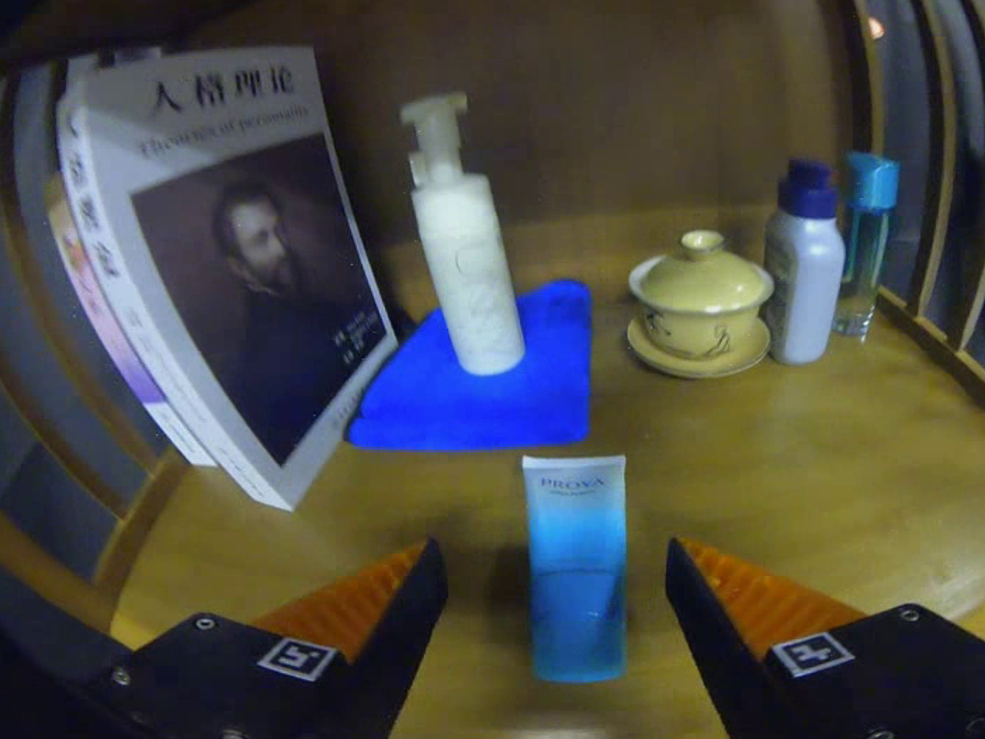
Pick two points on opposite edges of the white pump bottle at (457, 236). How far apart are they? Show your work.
Actual size ~ 4.0 cm
Edges: (422, 245), (499, 226)
Size in the image = sqrt((499 - 422)**2 + (245 - 226)**2) = 79 px
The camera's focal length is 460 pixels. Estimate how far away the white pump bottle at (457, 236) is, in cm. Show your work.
Distance = focal length * actual size / size in the image = 460 * 4.0 / 79 = 23.3 cm
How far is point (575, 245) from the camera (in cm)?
33.4
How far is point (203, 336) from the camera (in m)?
0.156
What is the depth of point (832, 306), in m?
0.231
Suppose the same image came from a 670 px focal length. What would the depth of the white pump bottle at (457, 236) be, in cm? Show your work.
Distance = focal length * actual size / size in the image = 670 * 4.0 / 79 = 33.9 cm
